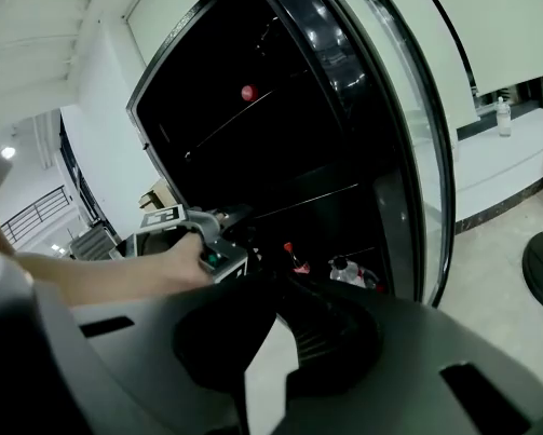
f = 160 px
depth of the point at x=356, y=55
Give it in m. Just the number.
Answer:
0.077
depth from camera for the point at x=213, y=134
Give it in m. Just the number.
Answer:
0.294
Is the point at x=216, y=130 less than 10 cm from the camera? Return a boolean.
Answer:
False
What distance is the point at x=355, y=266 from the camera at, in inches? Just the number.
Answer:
15.6
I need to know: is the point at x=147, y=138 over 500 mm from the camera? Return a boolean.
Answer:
False
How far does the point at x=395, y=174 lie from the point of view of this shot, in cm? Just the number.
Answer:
12.0
